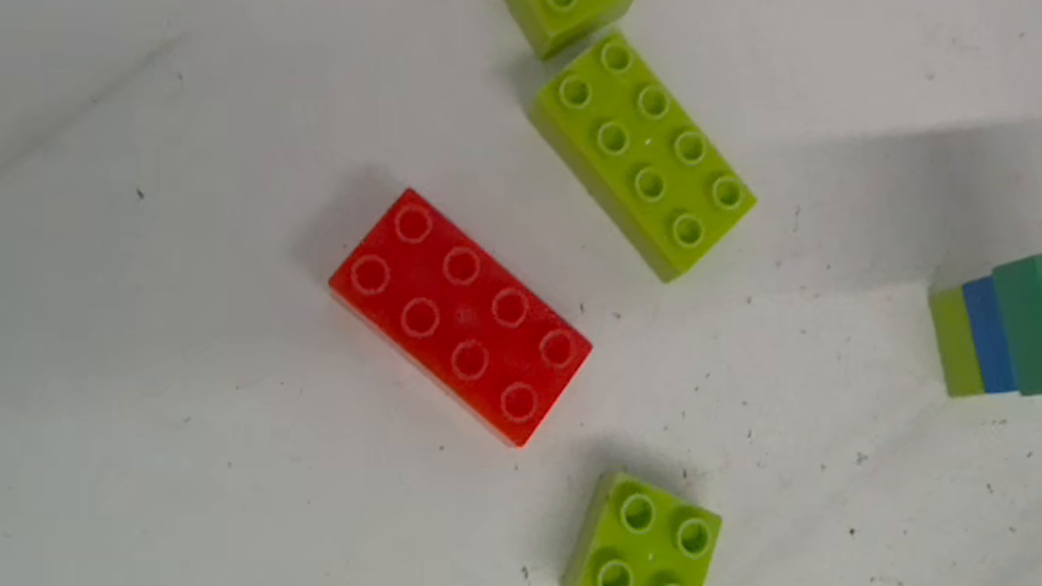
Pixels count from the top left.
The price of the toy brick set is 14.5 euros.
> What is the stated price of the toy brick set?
The stated price of the toy brick set is 14.5 euros.
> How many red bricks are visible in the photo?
There is one red brick visible in the photo.
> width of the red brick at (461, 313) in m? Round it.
0.03
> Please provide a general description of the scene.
Several toy building bricks in red, lime green, blue and dark green are spread over a pale surface marked with small dark specks. Some of the bricks are cut off by the edges of the view, and a group of differently coloured bricks stands together at the right.
